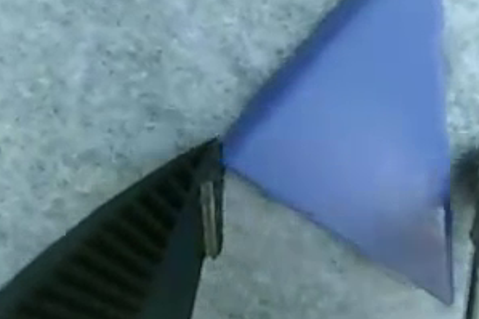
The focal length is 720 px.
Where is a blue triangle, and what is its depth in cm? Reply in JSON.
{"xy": [343, 137], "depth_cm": 10.7}
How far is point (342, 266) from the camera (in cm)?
12.9
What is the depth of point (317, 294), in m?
0.133
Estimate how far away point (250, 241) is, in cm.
12.8
